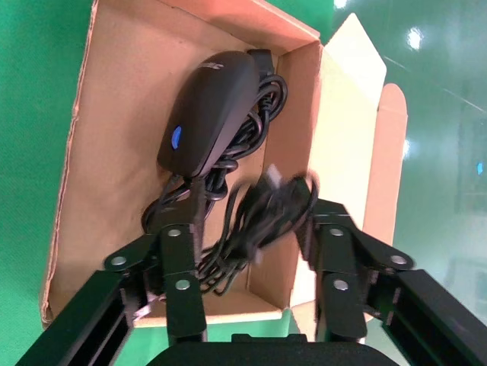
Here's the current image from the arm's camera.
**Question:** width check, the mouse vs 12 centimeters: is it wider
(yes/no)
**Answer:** No

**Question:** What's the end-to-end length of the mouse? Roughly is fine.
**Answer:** Approximately 10 centimeters

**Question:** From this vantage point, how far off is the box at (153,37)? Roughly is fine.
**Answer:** Approximately 25 centimeters

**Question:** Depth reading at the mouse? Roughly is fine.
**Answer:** Approximately 23 centimeters

